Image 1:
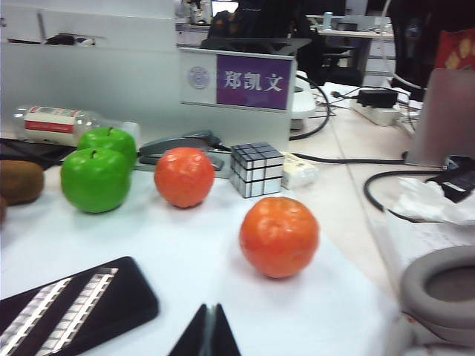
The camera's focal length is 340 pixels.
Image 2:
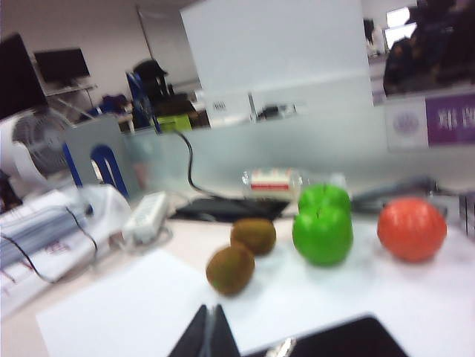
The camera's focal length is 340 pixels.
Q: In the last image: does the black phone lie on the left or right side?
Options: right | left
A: right
